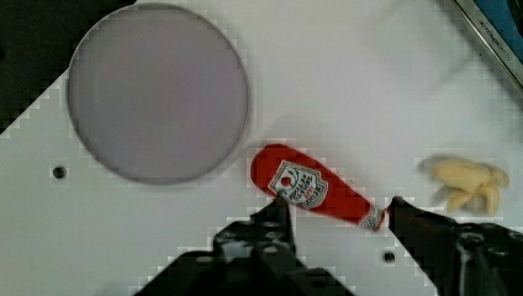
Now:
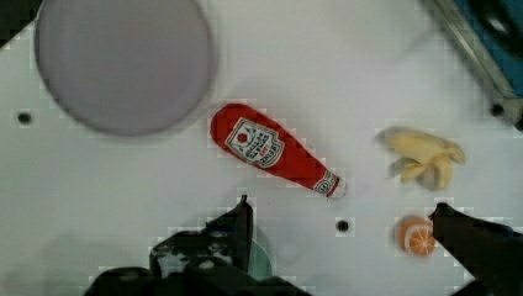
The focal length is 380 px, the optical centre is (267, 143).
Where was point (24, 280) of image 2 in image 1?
out of view
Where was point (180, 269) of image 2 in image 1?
on the gripper
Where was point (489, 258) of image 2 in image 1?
on the gripper
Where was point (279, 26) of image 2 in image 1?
out of view
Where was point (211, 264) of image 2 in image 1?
on the gripper
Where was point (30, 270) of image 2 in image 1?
out of view
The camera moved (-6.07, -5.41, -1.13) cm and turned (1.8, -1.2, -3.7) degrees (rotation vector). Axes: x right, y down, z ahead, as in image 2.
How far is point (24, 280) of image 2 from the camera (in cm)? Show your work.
In image 1: out of view, so can't triangulate
Depth by eye ≈ 52.7 cm
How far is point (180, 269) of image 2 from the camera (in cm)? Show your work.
In image 1: it moves with the camera, so can't triangulate
Depth by eye ≈ 10.4 cm
